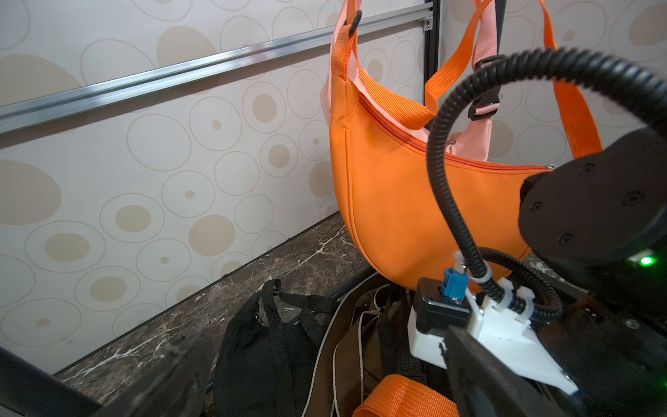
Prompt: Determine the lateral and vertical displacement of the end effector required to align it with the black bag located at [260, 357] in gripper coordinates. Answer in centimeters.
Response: Left: 11.2cm, then down: 27.6cm.

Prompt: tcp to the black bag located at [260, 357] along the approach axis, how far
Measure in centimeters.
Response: 16.8cm.

